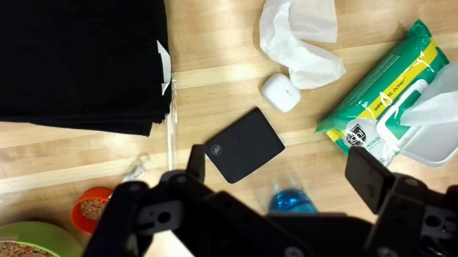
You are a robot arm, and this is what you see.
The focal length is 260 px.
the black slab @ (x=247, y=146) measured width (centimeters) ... 11.8
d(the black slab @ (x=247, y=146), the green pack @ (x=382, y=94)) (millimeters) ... 230
